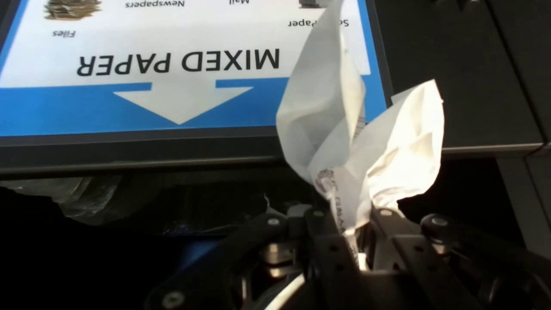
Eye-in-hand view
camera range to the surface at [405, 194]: 14.9 cm.
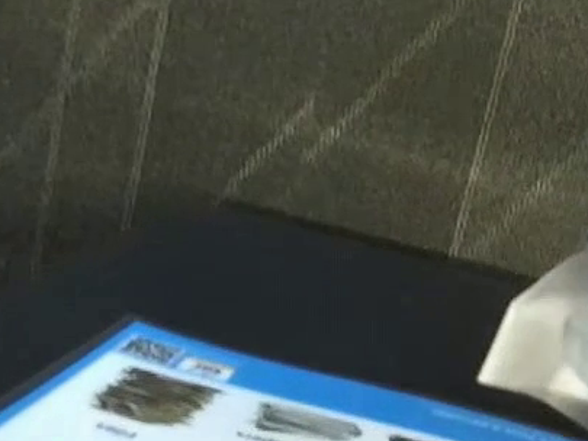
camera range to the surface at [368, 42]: 96.4 cm.
